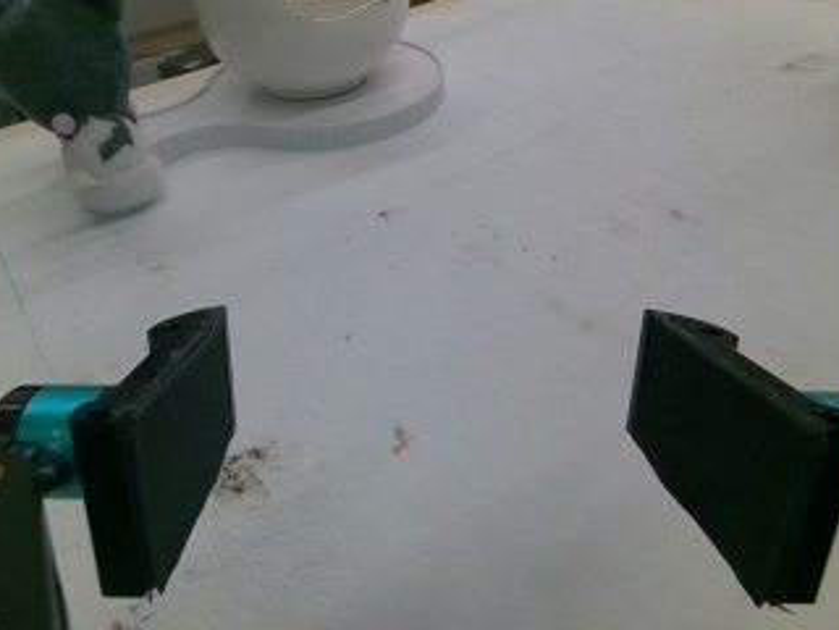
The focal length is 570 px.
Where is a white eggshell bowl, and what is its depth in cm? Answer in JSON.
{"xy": [305, 45], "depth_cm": 32.8}
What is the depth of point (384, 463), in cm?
18.9
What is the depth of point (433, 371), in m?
0.217
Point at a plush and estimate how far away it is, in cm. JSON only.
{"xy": [48, 43], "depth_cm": 25.6}
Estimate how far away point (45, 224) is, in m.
0.306
